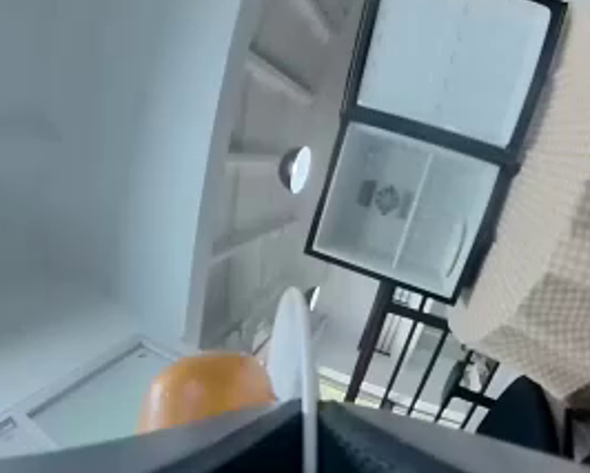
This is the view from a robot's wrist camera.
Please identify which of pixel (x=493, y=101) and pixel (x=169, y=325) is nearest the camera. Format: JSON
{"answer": "pixel (x=493, y=101)"}
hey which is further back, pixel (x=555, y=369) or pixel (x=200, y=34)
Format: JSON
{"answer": "pixel (x=200, y=34)"}
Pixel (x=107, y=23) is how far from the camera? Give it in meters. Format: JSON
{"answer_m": 1.86}
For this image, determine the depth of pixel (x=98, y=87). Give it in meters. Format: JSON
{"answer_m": 1.99}
